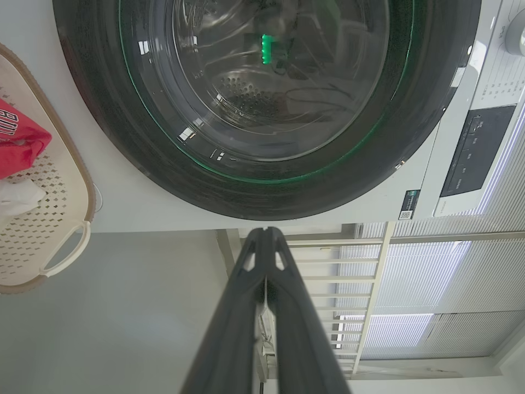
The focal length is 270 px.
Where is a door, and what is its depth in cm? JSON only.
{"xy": [133, 131], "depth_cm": 37.9}
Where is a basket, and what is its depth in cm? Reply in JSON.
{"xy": [74, 174], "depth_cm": 45.7}
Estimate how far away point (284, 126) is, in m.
0.423
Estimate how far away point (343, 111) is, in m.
0.382
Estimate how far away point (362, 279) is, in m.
1.743
